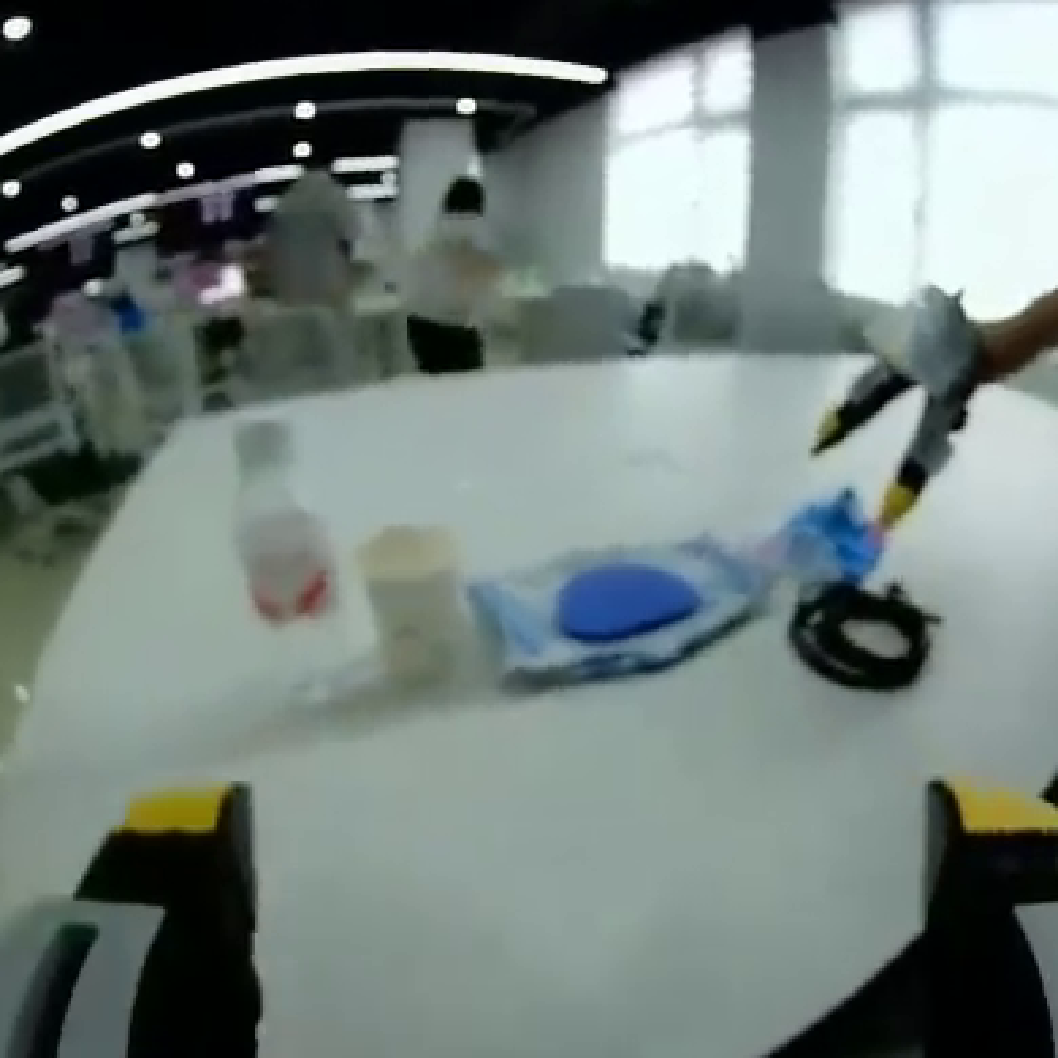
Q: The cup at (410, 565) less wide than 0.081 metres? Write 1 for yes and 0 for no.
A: 1
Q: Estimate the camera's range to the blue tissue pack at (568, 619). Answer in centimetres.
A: Approximately 39.2 centimetres.
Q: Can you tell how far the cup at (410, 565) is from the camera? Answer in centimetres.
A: Approximately 31.9 centimetres.
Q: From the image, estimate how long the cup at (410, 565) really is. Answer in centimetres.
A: Approximately 9.7 centimetres.
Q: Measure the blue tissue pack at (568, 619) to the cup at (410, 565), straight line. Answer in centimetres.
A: Approximately 12.0 centimetres.
